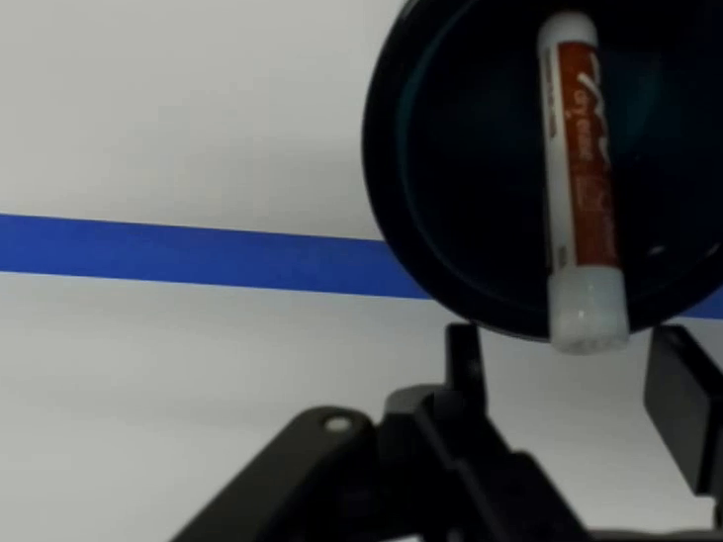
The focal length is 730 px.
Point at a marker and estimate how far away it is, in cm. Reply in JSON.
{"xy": [587, 279], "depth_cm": 16.9}
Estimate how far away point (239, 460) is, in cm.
31.8
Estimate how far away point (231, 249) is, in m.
0.272
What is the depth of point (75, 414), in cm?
30.4
